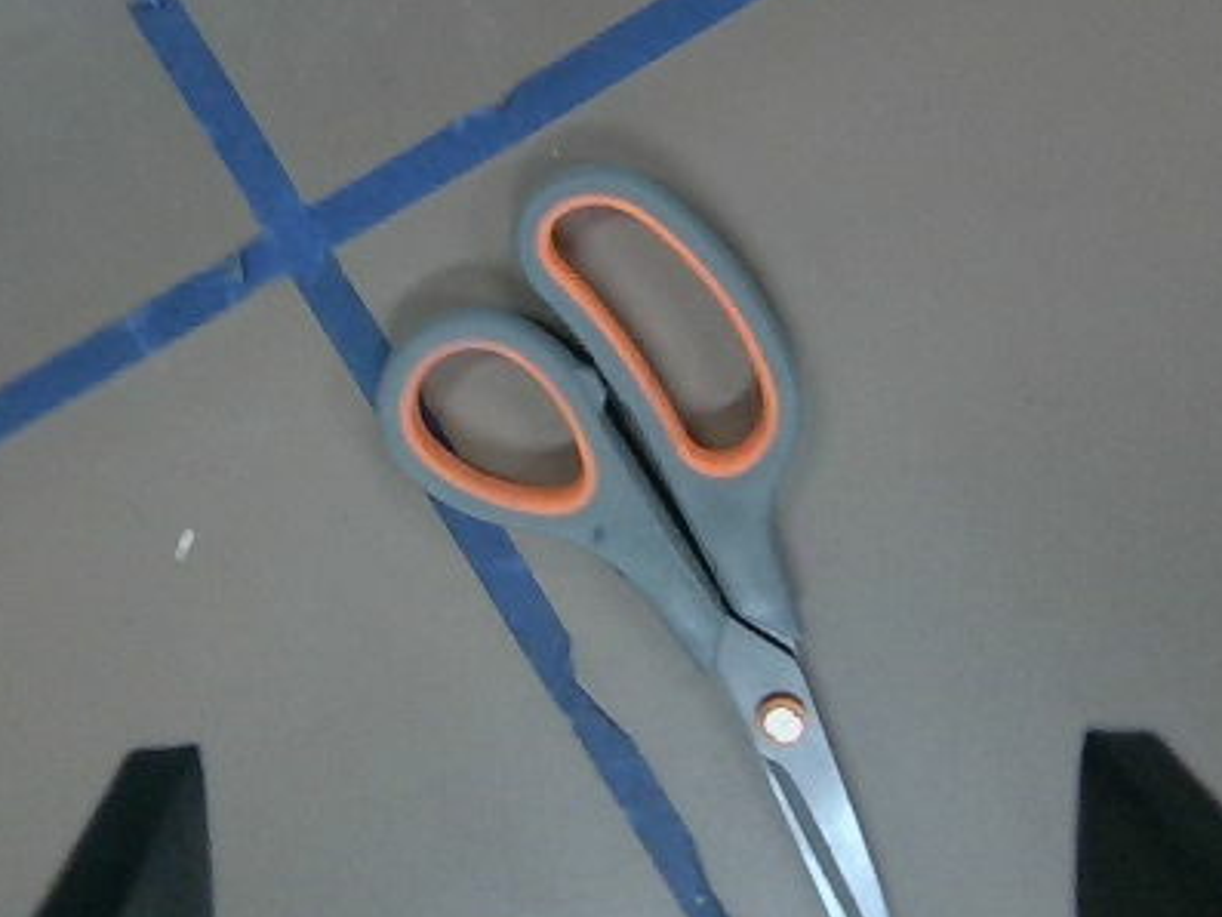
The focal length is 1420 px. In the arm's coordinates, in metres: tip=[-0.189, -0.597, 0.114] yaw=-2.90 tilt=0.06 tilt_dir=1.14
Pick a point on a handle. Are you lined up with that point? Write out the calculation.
Handle: pixel (721, 487)
Where the gripper would land: (611, 468)
Error right in the picture ≈ 0.021 m
Error up in the picture ≈ -0.003 m
Picture right, in the arm's axes = (cos(yaw), sin(yaw)) = (cos(-2.90), sin(-2.90)) = (-0.971, -0.239)
Picture up, in the arm's axes = (-sin(yaw), cos(yaw)) = (0.239, -0.971)
Move = error right × picture right + error up × picture up = 0.021 × (-0.971, -0.239) + (-0.003) × (0.239, -0.971) = (-0.021, -0.002) m
Goal = tip + move = (-0.189, -0.597) + (-0.021, -0.002) = (-0.210, -0.599) m
Length of the move = √((-0.021)² + (-0.002)²) = 0.021 m
Lined up (within 0.02 m)? 0.021 ≥ 0.02, so no
